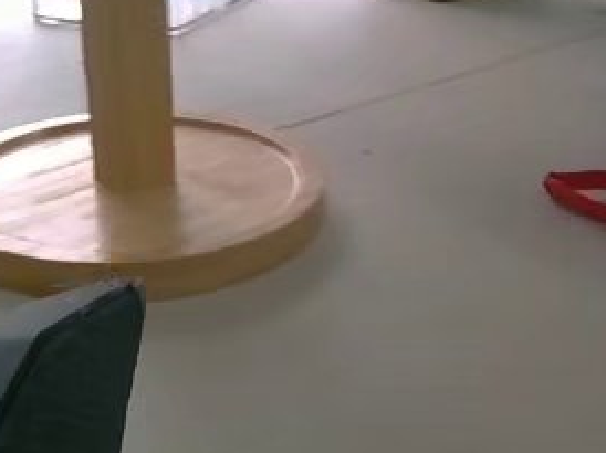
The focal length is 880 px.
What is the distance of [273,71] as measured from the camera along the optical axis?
1.473ft

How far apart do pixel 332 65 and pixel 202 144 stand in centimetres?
16.1

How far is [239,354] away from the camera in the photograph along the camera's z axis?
0.732 feet

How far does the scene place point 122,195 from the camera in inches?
11.07

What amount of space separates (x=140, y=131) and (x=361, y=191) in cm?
8.7

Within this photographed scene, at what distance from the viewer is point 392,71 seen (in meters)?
0.463

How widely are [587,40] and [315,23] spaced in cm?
18.3

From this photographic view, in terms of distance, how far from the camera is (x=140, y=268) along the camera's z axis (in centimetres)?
24.3

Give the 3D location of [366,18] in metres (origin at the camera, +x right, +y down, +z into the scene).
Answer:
(0.042, -0.137, 0.575)

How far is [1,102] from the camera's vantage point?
39.1 cm

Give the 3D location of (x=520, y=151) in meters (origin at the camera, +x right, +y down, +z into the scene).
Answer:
(0.094, -0.032, 0.369)

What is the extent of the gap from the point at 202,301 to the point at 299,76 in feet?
0.726

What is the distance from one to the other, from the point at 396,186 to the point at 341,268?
69 mm

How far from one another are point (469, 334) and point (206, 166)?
118 millimetres

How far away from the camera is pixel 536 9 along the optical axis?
25.49 inches

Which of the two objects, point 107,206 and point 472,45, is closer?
point 107,206

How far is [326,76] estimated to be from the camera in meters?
0.446

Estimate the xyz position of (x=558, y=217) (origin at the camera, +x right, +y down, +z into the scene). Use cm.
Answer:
(9.3, -0.3, 31.0)

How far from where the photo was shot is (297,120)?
0.384m
